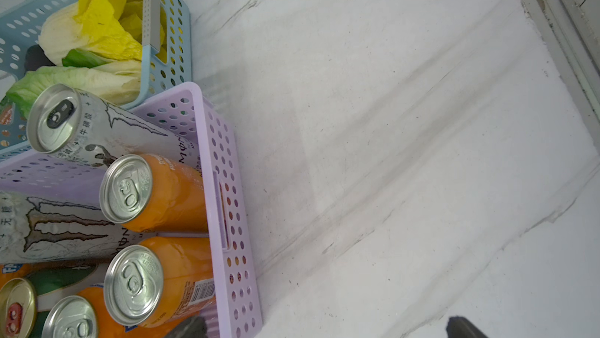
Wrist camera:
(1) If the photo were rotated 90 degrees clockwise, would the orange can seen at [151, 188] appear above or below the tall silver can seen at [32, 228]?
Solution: below
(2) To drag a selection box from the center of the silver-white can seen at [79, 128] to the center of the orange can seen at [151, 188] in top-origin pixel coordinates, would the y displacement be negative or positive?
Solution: positive
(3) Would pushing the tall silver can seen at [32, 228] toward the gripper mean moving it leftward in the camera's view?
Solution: no
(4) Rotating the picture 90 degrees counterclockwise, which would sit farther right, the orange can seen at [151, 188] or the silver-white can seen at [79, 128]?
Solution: the orange can
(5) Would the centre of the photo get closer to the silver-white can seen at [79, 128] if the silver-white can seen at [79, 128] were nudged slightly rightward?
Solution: yes
